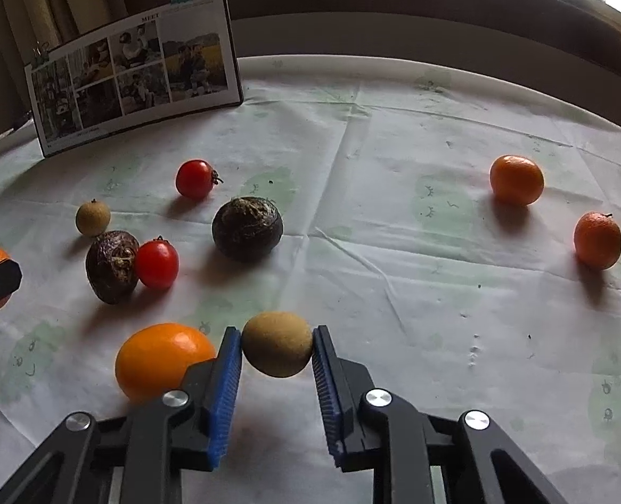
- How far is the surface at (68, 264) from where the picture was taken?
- 0.189 m.
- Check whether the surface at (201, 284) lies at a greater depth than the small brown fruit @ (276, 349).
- Yes.
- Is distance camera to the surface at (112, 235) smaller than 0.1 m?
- No.
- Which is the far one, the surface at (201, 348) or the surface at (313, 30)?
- The surface at (313, 30).
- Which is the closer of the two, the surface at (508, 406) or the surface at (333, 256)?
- The surface at (508, 406).
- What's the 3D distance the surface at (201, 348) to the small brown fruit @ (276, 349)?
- 0.033 m.
